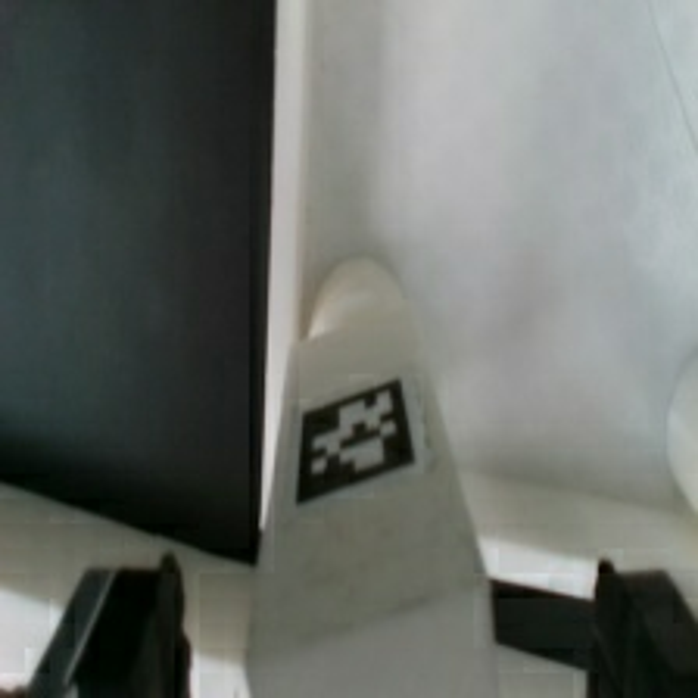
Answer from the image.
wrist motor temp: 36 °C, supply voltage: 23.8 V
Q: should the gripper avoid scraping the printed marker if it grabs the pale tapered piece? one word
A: Yes
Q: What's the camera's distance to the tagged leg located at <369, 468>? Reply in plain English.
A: Roughly 3.2 inches.
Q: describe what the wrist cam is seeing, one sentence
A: A pale tapered piece with a black and white square marker stands between two dark gripper fingers, with a dark panel on the left and a light grey surface on the right.
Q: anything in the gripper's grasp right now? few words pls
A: Nothing clearly gripped
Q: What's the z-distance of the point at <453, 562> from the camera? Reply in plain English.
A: Depth: 2.5 inches.
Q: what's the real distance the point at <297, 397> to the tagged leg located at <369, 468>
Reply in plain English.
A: 1.0 inches
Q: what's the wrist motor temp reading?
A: The wrist motor temp is 36 °C.
